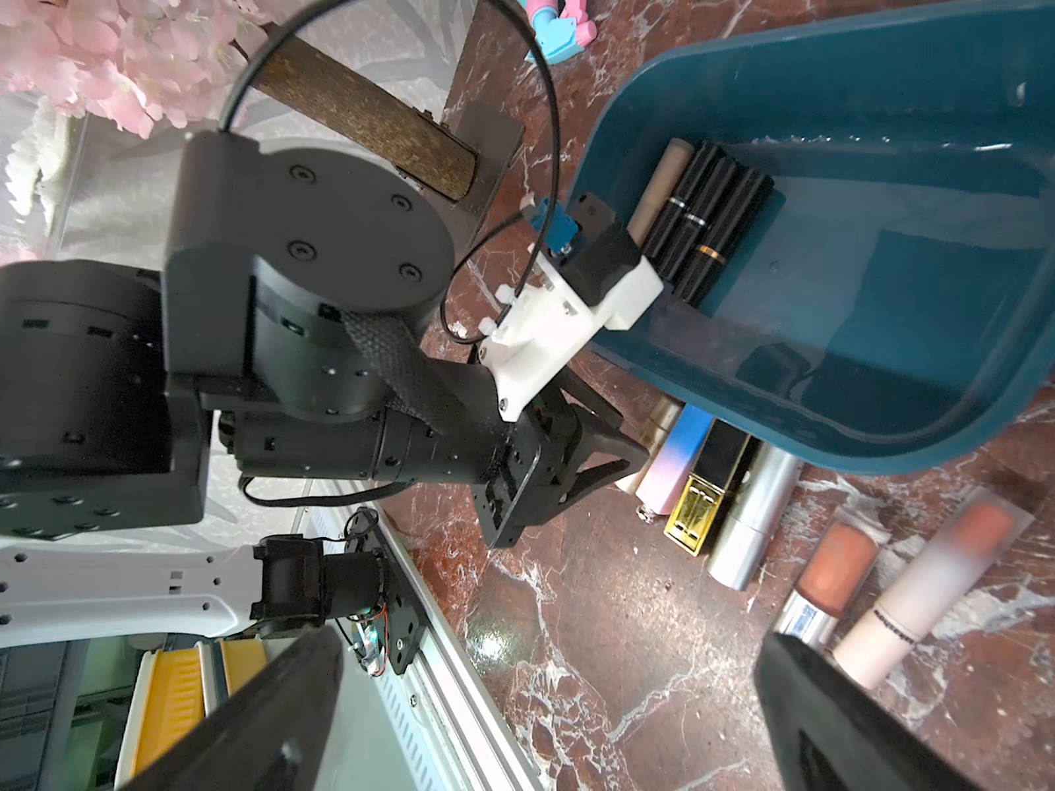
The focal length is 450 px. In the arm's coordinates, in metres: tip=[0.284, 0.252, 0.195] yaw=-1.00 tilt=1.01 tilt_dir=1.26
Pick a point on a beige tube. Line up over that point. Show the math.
Beige tube: at (988, 523)
Where the gripper would land: (802, 580)
Gap right in the image: about 0.068 m
Gap up in the image: about 0.025 m
Image right, in the arm's axes = (cos(yaw), sin(yaw)) = (cos(-1.00), sin(-1.00)) = (0.540, -0.841)
Image up, in the arm's axes = (-sin(yaw), cos(yaw)) = (0.841, 0.540)
Move = gap right * image right + gap up * image up = 0.068 * (0.540, -0.841) + 0.025 * (0.841, 0.540) = (0.058, -0.044) m
Goal = tip + move = (0.284, 0.252) + (0.058, -0.044) = (0.342, 0.208) m
Distance to move = sqrt(0.058^2 + (-0.044)^2) = 0.073 m
Already lined up (within 0.02 m)? 0.073 >= 0.02, so no
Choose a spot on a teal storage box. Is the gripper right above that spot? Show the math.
Teal storage box: at (965, 138)
Where the gripper would land: (802, 580)
Gap right in the image: about 0.088 m
Gap up in the image: about 0.183 m
Image right, in the arm's axes = (cos(yaw), sin(yaw)) = (cos(-1.00), sin(-1.00)) = (0.540, -0.841)
Image up, in the arm's axes = (-sin(yaw), cos(yaw)) = (0.841, 0.540)
Move = gap right * image right + gap up * image up = 0.088 * (0.540, -0.841) + 0.183 * (0.841, 0.540) = (0.201, 0.025) m
Goal = tip + move = (0.284, 0.252) + (0.201, 0.025) = (0.485, 0.277) m
Distance to move = sqrt(0.201^2 + 0.025^2) = 0.203 m
Lined up (within 0.02 m)? 0.203 >= 0.02, so no
